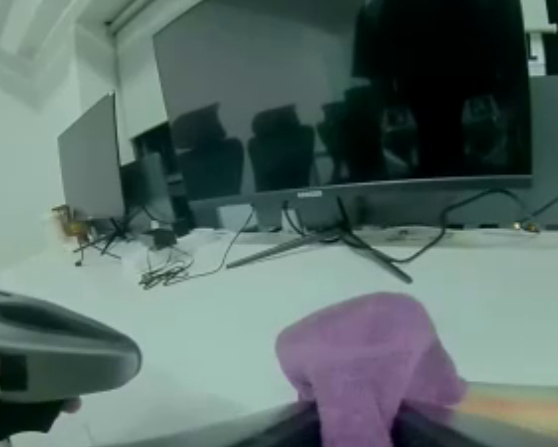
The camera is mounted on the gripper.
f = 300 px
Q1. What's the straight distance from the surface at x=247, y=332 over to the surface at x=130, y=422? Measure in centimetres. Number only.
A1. 14.5

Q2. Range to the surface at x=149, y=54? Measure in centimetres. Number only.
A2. 124.2

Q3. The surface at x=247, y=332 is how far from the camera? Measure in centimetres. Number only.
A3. 32.4

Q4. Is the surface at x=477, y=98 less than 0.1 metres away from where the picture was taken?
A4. No

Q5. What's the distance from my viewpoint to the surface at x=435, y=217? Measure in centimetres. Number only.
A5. 47.8

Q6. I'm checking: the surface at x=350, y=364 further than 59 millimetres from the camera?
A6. Yes

